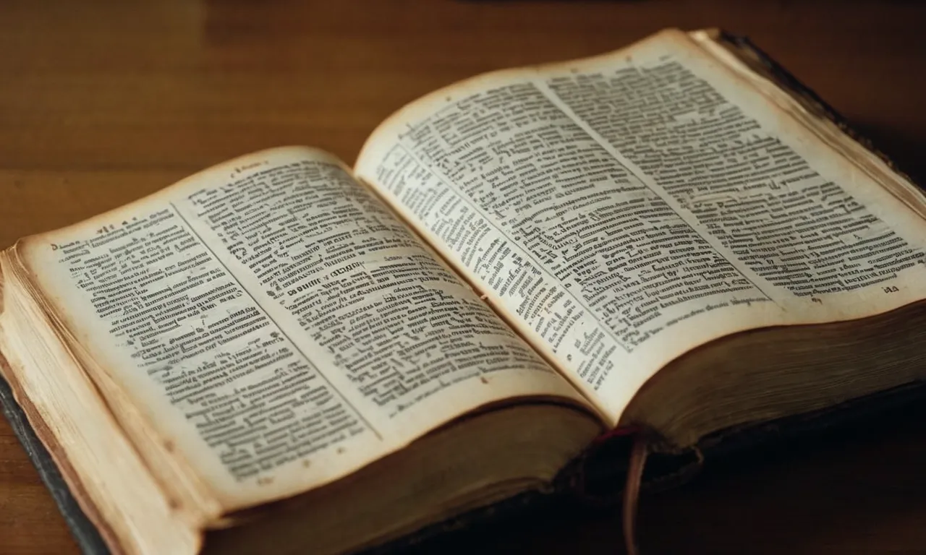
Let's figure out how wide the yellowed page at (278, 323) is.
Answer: 14.1 cm
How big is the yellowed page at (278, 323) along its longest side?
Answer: 22.0 cm
